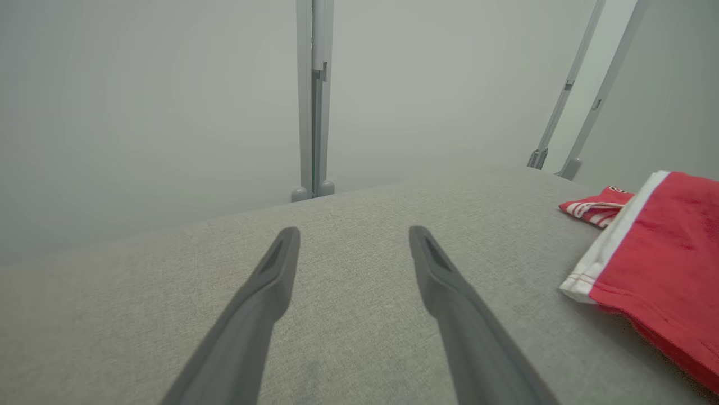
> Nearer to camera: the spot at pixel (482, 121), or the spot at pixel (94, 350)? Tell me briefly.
The spot at pixel (94, 350) is closer to the camera.
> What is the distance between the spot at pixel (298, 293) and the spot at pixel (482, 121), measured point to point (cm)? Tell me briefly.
It comes to 82 cm.
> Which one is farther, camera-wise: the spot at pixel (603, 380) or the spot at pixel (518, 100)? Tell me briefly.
The spot at pixel (518, 100) is more distant.
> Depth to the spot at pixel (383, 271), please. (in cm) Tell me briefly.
Approximately 23 cm.
